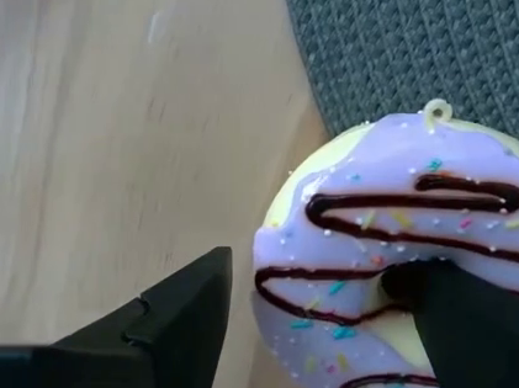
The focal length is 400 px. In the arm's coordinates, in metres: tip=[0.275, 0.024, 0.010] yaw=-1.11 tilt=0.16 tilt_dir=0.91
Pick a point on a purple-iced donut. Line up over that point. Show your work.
Purple-iced donut: pixel (464, 227)
Going straight down, the gripper lands at: (328, 270)
Gap right in the picture ≈ 0.029 m
Gap up in the picture ≈ 0.018 m
Picture right, in the arm's axes = (cos(yaw), sin(yaw)) = (cos(-1.11), sin(-1.11)) = (0.445, -0.896)
Picture up, in the arm's axes = (-sin(yaw), cos(yaw)) = (0.896, 0.445)
Move = gap right · picture right + gap up · picture up = 0.029 · (0.445, -0.896) + 0.018 · (0.896, 0.445) = (0.029, -0.018) m
New position = tip + move = (0.275, 0.024) + (0.029, -0.018) = (0.304, 0.006) m
Distance to move = √(0.029² + (-0.018)²) = 0.034 m
Lined up before the move (within 0.02 m)? 0.034 ≥ 0.02, so no
